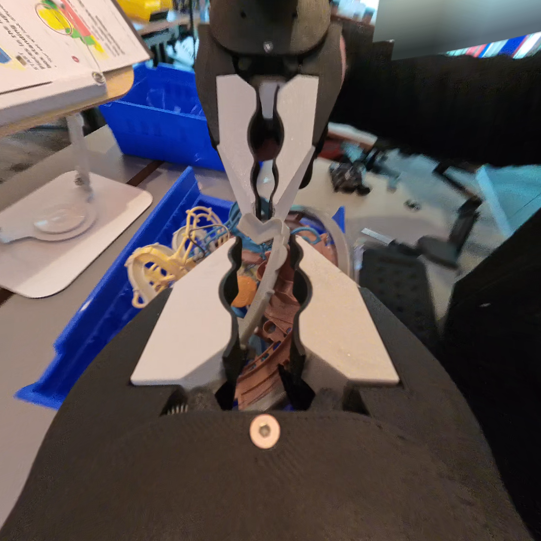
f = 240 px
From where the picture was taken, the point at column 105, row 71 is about 282 millimetres away.
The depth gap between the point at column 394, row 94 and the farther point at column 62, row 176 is 161 millimetres.
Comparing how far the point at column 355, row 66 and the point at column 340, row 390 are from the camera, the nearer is the point at column 340, row 390.
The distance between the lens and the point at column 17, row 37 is 220 millimetres.
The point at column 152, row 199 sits 406 millimetres from the camera.
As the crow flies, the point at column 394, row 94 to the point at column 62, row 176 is 510 millimetres.
